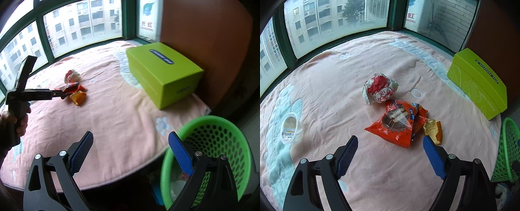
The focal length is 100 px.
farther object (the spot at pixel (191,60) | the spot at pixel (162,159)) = The spot at pixel (191,60)
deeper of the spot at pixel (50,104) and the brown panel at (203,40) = The spot at pixel (50,104)
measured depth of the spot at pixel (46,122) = 22.9 cm
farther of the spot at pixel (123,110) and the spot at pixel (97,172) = The spot at pixel (123,110)
